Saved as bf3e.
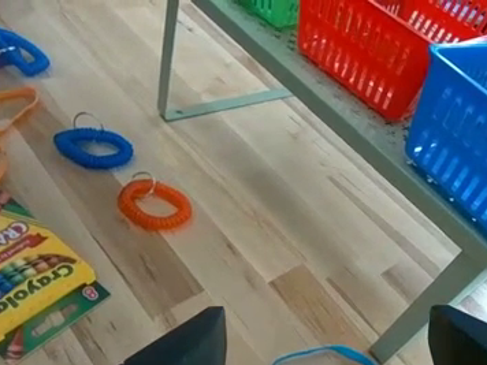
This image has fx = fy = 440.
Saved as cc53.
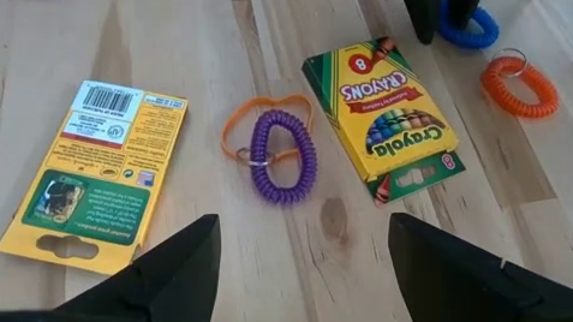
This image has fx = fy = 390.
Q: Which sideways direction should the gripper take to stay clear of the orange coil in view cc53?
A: Left
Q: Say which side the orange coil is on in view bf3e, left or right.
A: Left
